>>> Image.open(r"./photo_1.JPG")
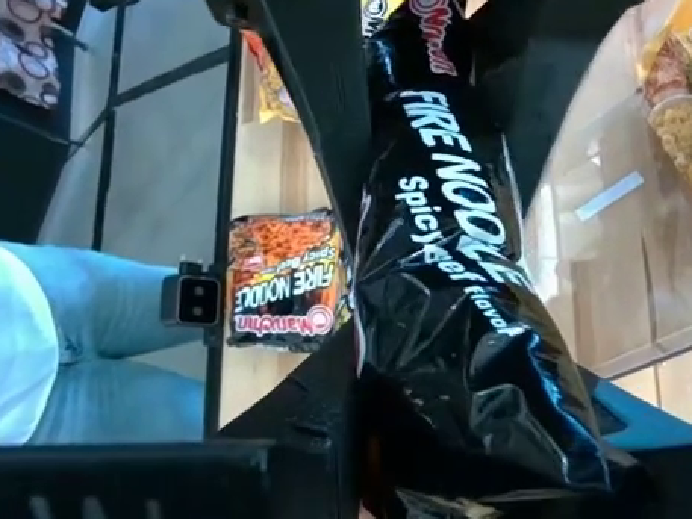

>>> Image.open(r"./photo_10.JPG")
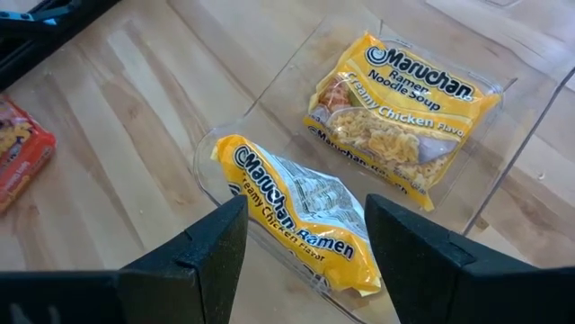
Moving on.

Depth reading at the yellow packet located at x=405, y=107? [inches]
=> ~10.0 inches.
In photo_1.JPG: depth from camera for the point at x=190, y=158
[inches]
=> ~76.2 inches.
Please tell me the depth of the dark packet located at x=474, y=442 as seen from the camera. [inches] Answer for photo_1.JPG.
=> ~2.4 inches.
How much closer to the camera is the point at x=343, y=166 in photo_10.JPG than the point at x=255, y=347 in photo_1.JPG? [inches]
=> 6.9 inches.
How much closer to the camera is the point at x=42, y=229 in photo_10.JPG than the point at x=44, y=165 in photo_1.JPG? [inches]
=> 78.0 inches.
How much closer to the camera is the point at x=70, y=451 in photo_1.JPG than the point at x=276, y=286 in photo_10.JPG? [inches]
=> 8.9 inches.
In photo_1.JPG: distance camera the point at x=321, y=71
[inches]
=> ~3.5 inches.
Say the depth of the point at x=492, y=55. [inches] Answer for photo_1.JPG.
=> ~3.9 inches.
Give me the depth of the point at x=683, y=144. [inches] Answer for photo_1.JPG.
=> ~10.1 inches.
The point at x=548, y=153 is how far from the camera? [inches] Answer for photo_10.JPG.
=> ~9.9 inches.
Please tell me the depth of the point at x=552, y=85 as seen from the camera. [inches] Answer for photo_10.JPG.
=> ~10.5 inches.
